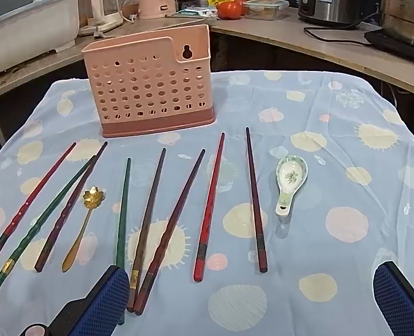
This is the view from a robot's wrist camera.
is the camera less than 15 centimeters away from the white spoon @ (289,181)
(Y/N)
N.
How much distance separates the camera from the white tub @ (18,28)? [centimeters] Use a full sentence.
From the viewpoint of this photo, the white tub @ (18,28) is 67.5 centimeters away.
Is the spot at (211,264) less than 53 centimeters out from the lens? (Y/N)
Y.
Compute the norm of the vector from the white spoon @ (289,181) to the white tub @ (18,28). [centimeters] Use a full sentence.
The direct distance between the white spoon @ (289,181) and the white tub @ (18,28) works out to 84.1 centimeters.
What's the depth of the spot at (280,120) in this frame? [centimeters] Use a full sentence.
The spot at (280,120) has a depth from the camera of 46.4 centimeters.
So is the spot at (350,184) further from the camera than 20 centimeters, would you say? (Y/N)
Y.
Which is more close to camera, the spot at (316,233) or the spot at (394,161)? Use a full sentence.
Of the spot at (316,233) and the spot at (394,161), the camera is closer to the spot at (316,233).
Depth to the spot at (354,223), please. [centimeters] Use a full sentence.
The distance between the camera and the spot at (354,223) comes out to 28.5 centimeters.
